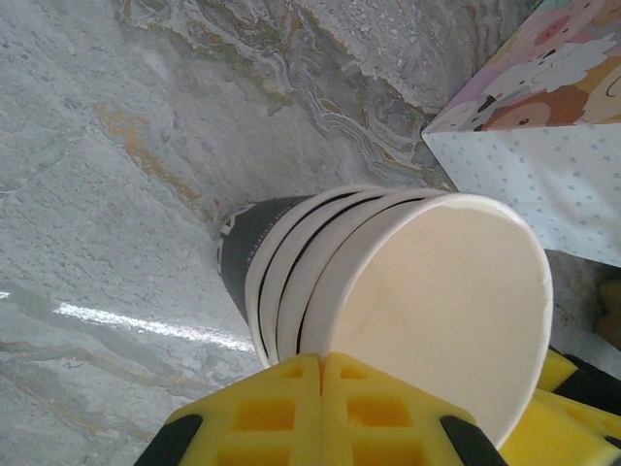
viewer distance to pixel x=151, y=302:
9 in.
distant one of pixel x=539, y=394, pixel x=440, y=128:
Pixel x=440, y=128.
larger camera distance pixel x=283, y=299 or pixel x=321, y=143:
Pixel x=321, y=143.
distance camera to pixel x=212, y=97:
9 in.
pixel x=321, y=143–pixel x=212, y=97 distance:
3 in.
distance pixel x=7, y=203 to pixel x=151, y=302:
4 in.
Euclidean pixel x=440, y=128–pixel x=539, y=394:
7 in.
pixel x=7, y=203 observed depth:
8 in.
